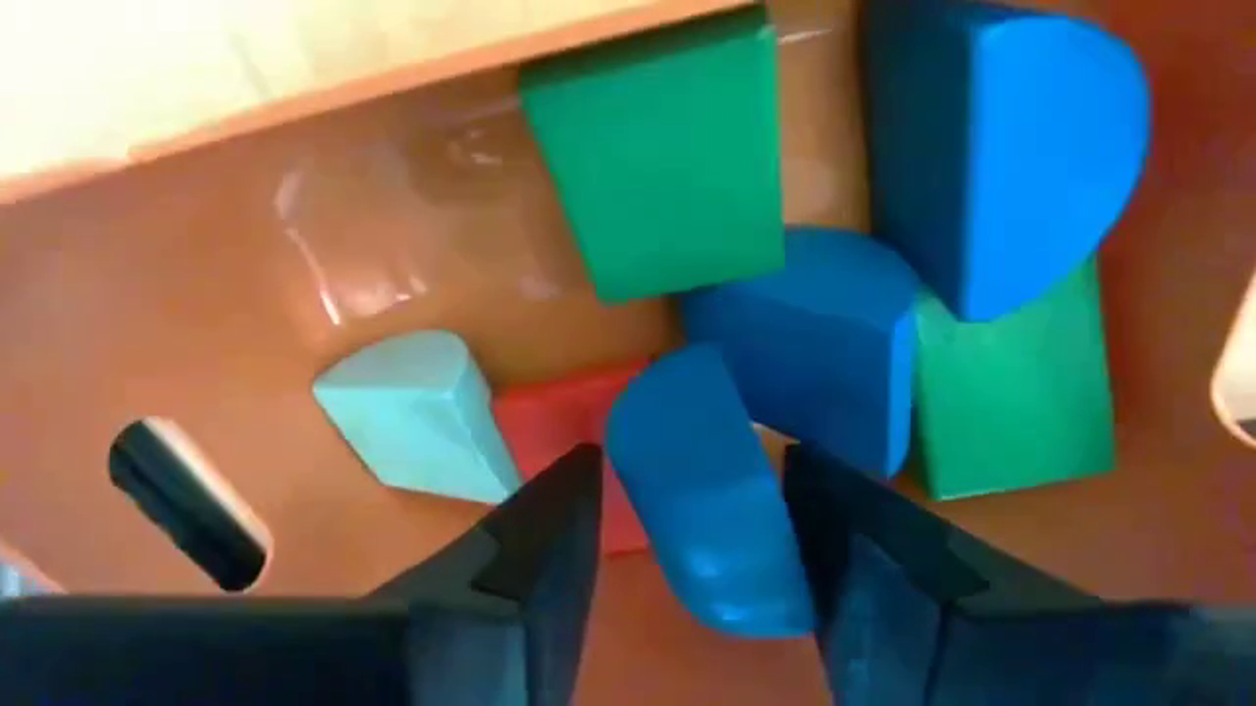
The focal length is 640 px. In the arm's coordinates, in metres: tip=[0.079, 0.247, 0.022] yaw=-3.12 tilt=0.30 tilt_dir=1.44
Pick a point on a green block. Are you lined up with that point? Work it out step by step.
Green block: pixel (652, 104)
Spot straight below the gripper: (692, 464)
Offset right in the image: about -0.009 m
Offset up in the image: about 0.058 m
Image right, in the arm's axes = (cos(yaw), sin(yaw)) = (cos(-3.12), sin(-3.12)) = (-1.000, -0.022)
Image up, in the arm's axes = (-sin(yaw), cos(yaw)) = (0.022, -1.000)
Move = offset right * image right + offset up * image up = -0.009 * (-1.000, -0.022) + 0.058 * (0.022, -1.000) = (0.010, -0.058) m
New position = tip + move = (0.079, 0.247) + (0.010, -0.058) = (0.089, 0.189) m
Length of the move = sqrt(0.010^2 + (-0.058)^2) = 0.059 m
Lined up (within 0.02 m)? 0.059 >= 0.02, so no
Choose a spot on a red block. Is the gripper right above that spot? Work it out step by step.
Red block: pixel (552, 414)
Spot straight below the gripper: (692, 464)
Offset right in the image: about -0.026 m
Offset up in the image: about -0.003 m
Image right, in the arm's axes = (cos(yaw), sin(yaw)) = (cos(-3.12), sin(-3.12)) = (-1.000, -0.022)
Image up, in the arm's axes = (-sin(yaw), cos(yaw)) = (0.022, -1.000)
Move = offset right * image right + offset up * image up = -0.026 * (-1.000, -0.022) + (-0.003) * (0.022, -1.000) = (0.026, 0.004) m
New position = tip + move = (0.079, 0.247) + (0.026, 0.004) = (0.105, 0.251) m
Length of the move = sqrt(0.026^2 + 0.004^2) = 0.026 m
Lined up (within 0.02 m)? 0.026 >= 0.02, so no
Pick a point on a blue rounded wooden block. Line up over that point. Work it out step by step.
Blue rounded wooden block: pixel (1009, 100)
Spot straight below the gripper: (692, 464)
Offset right in the image: about 0.034 m
Offset up in the image: about 0.059 m
Image right, in the arm's axes = (cos(yaw), sin(yaw)) = (cos(-3.12), sin(-3.12)) = (-1.000, -0.022)
Image up, in the arm's axes = (-sin(yaw), cos(yaw)) = (0.022, -1.000)
Move = offset right * image right + offset up * image up = 0.034 * (-1.000, -0.022) + 0.059 * (0.022, -1.000) = (-0.033, -0.060) m
New position = tip + move = (0.079, 0.247) + (-0.033, -0.060) = (0.046, 0.187) m
Length of the move = sqrt((-0.033)^2 + (-0.060)^2) = 0.068 m
Lined up to begin with (within 0.02 m)? 0.068 >= 0.02, so no
